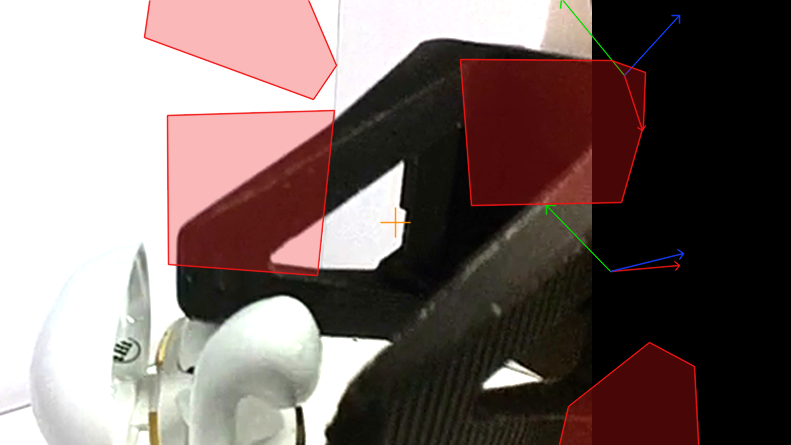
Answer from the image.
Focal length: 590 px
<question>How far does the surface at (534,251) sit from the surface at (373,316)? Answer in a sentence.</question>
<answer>My estimate is 59 mm.</answer>
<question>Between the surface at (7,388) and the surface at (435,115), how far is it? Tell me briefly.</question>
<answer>About 666 mm.</answer>
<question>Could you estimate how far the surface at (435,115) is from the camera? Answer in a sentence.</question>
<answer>Its depth is about 115 mm.</answer>
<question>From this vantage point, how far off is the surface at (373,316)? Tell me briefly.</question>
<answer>About 124 mm from the camera.</answer>
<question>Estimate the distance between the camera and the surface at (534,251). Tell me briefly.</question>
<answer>Looks like 68 mm.</answer>
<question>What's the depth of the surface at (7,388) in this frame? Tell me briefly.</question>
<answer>Somewhere near 624 mm.</answer>
